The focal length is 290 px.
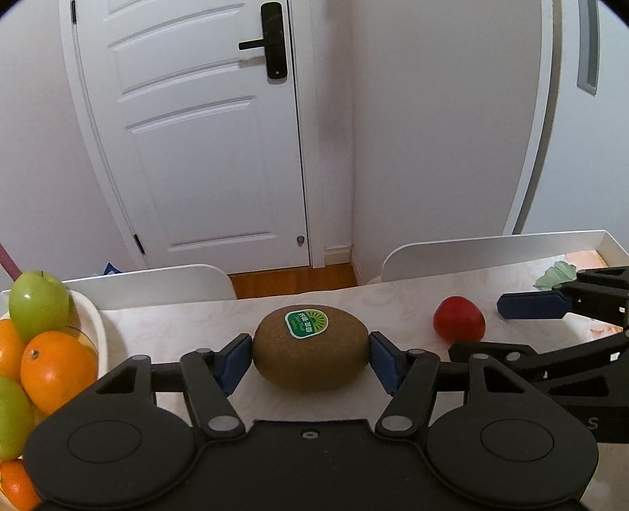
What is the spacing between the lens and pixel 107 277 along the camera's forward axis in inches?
6.94

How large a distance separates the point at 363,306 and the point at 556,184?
0.275 metres

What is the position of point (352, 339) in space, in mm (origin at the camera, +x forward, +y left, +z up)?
(132, -19, -30)

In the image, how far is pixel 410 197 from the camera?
0.553 m

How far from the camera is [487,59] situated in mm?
216

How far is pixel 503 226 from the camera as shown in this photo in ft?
0.903

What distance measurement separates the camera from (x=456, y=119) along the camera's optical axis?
323 mm

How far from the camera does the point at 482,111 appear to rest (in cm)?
26.3

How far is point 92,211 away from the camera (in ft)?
2.828

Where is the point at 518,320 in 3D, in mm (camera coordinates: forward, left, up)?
(171, -149, -34)

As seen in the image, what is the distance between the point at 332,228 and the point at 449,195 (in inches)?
32.33

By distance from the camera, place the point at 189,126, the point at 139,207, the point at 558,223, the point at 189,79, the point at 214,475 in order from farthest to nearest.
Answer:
the point at 139,207 > the point at 189,126 > the point at 189,79 > the point at 558,223 > the point at 214,475

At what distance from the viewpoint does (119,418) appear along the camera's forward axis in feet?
0.177

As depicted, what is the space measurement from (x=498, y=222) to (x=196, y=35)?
0.949 meters

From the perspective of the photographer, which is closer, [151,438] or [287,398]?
[151,438]

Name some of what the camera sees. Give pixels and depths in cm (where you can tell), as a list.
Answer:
- cream bowl [94,326]: 14.7 cm
- brown kiwi [311,346]: 12.7 cm
- green apple [39,307]

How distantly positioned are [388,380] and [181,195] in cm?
109.8

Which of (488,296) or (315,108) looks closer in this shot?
(488,296)
